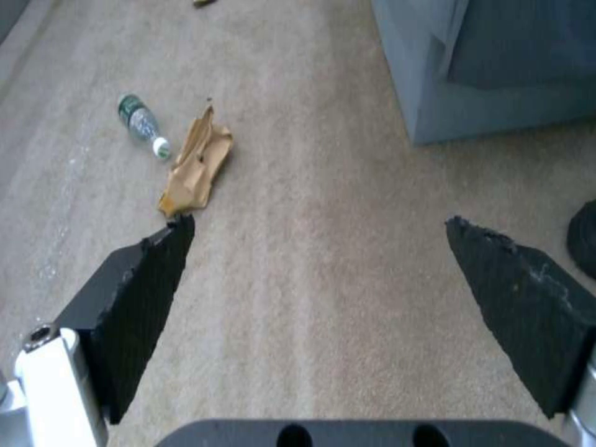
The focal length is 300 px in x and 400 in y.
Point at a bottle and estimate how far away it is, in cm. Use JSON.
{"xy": [137, 117], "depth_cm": 65.4}
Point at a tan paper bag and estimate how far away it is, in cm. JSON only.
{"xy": [208, 144], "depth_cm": 59.5}
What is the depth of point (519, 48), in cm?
37.0
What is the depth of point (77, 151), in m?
0.73
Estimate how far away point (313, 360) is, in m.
0.43
